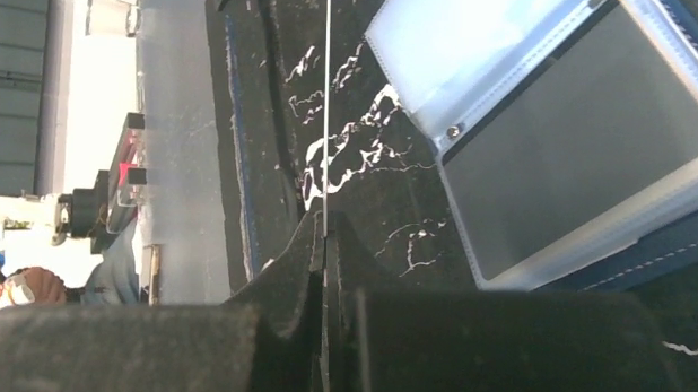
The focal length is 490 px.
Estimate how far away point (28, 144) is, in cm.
217.9
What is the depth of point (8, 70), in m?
2.290
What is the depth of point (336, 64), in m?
0.299
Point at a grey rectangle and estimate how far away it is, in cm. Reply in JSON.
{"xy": [603, 123], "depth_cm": 14.0}
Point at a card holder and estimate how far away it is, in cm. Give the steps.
Location: (521, 50)
Edges: (432, 143), (696, 25)
Apparent size = √((696 - 432)² + (143 - 25)²) = 289 px
Real size ≈ 9.7 cm
Distance = focal length · real size / apparent size = 490 · 9.7 / 289 = 16.4 cm
